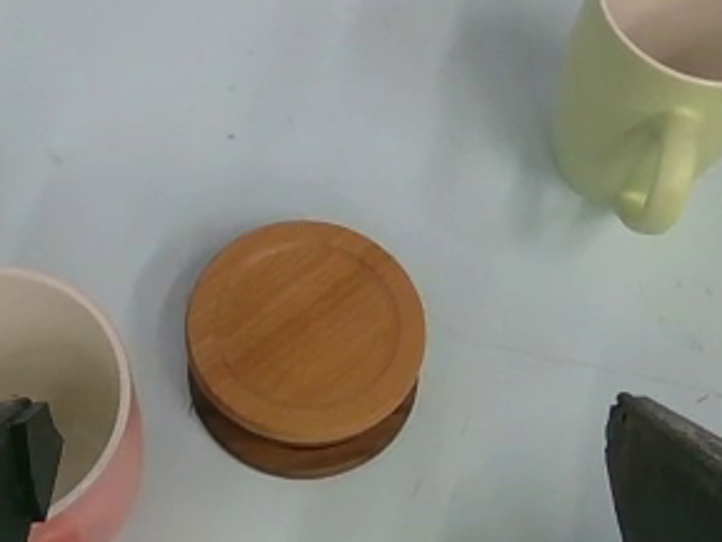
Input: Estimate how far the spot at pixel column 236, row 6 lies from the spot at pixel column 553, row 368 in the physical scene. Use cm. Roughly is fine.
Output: 23 cm
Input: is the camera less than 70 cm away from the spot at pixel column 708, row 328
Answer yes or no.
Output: yes
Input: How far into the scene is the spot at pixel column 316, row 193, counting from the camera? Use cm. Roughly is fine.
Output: 43 cm
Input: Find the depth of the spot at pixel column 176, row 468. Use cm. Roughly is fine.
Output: 37 cm
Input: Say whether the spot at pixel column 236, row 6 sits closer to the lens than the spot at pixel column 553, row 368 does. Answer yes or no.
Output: no
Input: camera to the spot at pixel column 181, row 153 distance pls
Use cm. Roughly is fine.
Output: 44 cm
